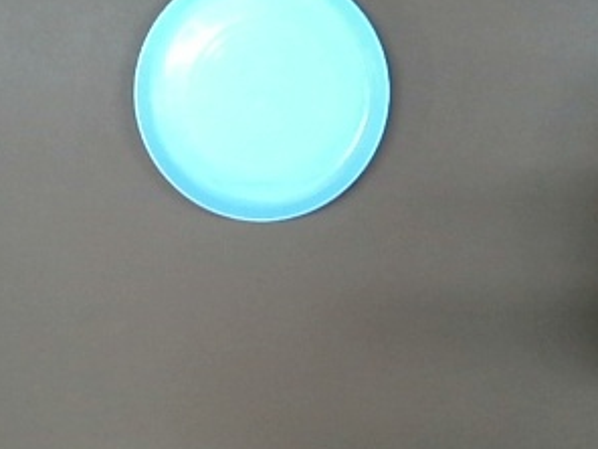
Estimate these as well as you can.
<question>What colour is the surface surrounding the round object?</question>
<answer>The surface is a brownish grey.</answer>
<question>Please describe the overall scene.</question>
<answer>A single round plate rests on a plain surface, with its upper edge cut off by the top of the photo. The rest of the surface is empty, and a darker shadow appears towards the right side.</answer>
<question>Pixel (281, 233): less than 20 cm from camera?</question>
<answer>No</answer>
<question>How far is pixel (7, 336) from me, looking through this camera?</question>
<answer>61.4 cm</answer>
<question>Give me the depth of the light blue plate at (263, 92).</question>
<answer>57.8 cm</answer>
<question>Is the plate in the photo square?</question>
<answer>No, the plate is round.</answer>
